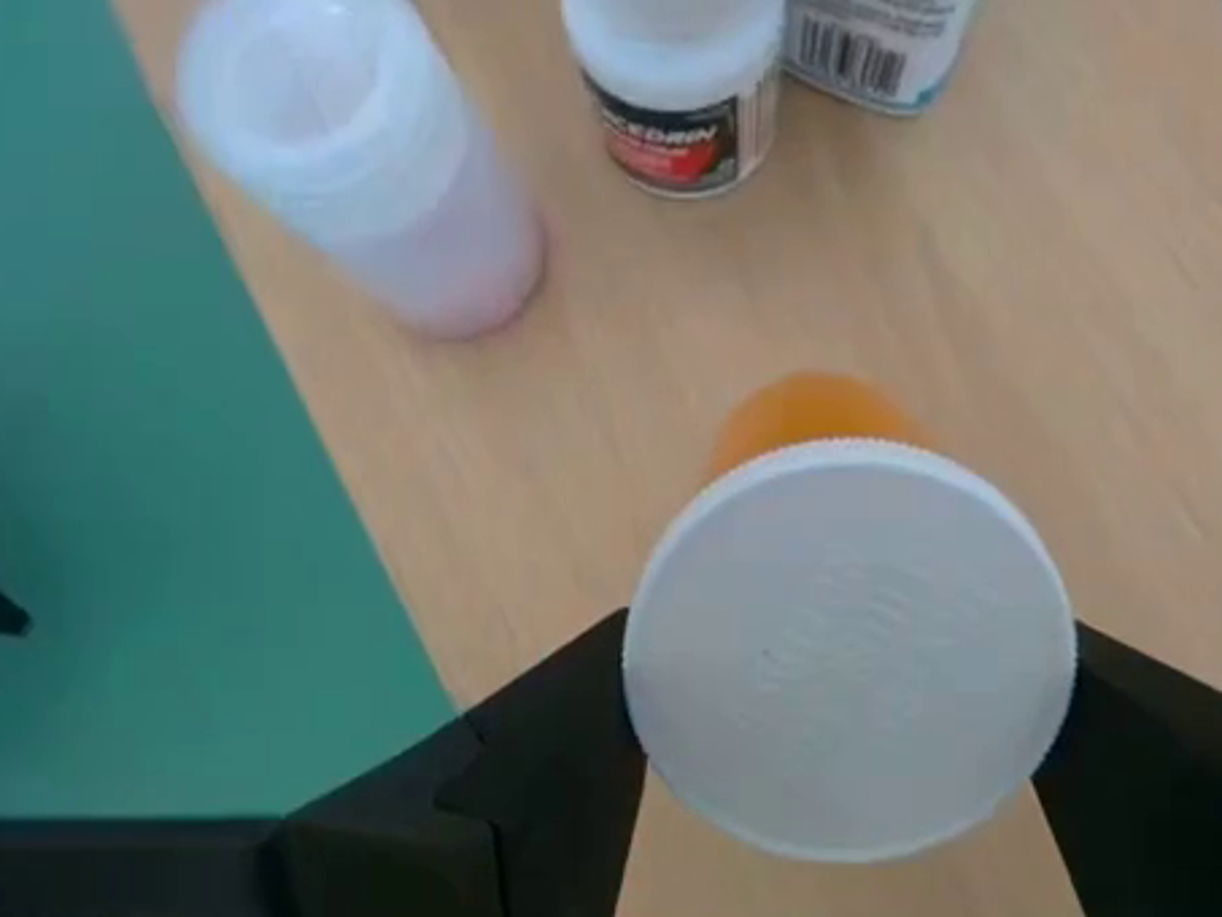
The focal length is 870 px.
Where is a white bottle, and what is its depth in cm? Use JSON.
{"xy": [327, 111], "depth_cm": 10.7}
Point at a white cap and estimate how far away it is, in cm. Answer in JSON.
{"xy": [851, 632], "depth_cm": 8.6}
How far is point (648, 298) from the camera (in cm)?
16.5
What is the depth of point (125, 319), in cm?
31.0
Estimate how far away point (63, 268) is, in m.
0.312
